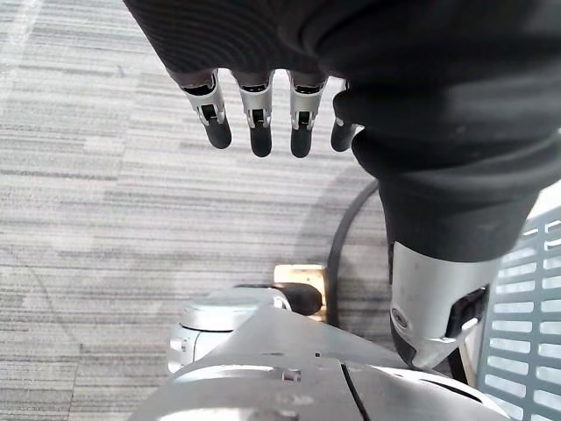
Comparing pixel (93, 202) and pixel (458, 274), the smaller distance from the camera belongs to pixel (458, 274).
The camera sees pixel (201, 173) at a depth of 23 inches.
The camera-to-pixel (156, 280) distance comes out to 21 inches.
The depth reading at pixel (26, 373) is 18 inches.
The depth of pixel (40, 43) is 26 inches.
